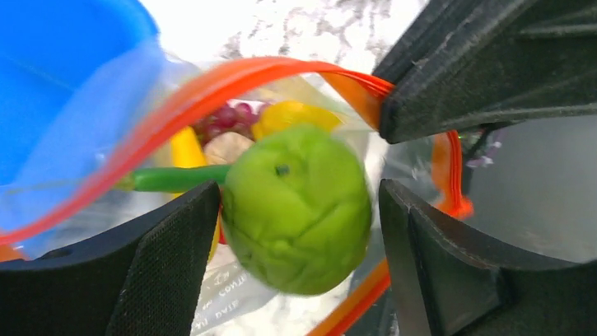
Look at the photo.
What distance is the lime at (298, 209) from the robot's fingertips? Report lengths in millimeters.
27
